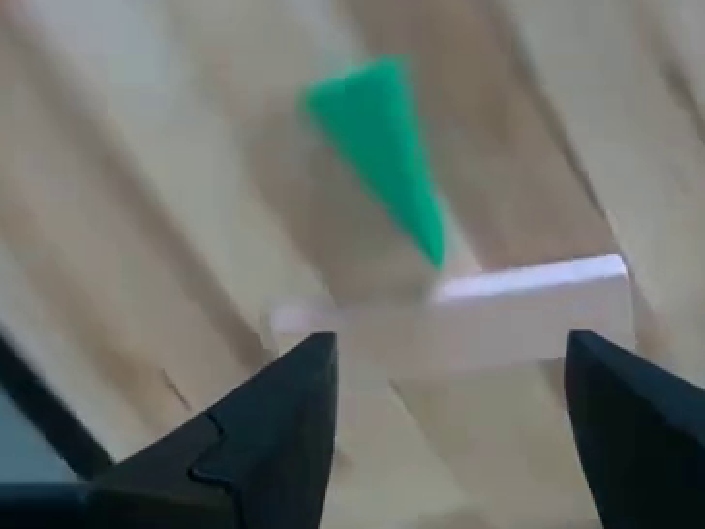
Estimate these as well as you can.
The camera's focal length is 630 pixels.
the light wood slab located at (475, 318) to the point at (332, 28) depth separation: 3.1 centimetres
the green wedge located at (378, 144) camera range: 18.3 centimetres
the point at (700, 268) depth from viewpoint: 20.3 centimetres
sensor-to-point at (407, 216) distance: 19.5 centimetres
